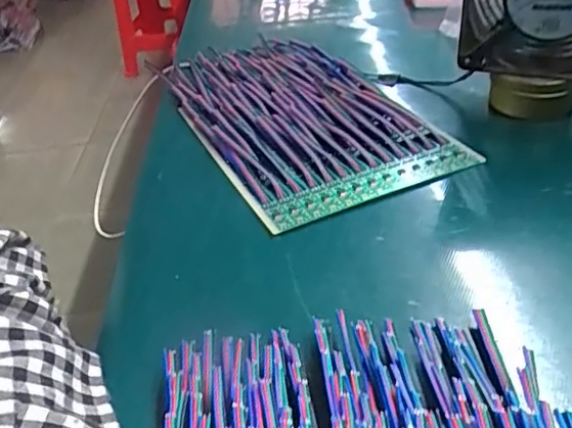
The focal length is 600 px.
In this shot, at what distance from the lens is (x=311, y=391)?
0.27 m

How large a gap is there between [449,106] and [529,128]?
0.218ft

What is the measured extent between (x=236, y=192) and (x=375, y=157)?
10.2cm

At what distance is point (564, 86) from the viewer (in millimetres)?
430

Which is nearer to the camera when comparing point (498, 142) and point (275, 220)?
point (275, 220)

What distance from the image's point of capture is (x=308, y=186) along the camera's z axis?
0.41 meters

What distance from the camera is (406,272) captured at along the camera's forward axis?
338mm

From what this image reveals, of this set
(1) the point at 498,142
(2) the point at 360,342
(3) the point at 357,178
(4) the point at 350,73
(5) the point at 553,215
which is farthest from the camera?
(4) the point at 350,73

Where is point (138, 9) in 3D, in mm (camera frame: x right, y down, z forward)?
(-593, -824, 2424)

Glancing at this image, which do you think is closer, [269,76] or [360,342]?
[360,342]

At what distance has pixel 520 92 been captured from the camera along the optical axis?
0.45 m

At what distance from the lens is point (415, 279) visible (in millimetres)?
334

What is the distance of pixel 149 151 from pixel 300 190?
0.17m

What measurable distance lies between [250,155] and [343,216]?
94 millimetres

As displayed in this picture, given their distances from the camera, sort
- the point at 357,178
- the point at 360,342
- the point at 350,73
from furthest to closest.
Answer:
1. the point at 350,73
2. the point at 357,178
3. the point at 360,342

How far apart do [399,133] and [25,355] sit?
30.1 cm

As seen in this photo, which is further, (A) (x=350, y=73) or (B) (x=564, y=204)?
(A) (x=350, y=73)

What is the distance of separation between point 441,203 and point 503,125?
12.3 centimetres

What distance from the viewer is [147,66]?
2163 mm

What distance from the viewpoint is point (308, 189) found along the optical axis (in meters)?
0.40

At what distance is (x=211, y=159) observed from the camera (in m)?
0.45

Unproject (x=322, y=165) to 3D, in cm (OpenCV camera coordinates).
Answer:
(2.6, -3.4, 43.3)

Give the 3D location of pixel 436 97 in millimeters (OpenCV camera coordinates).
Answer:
(126, -98, 507)
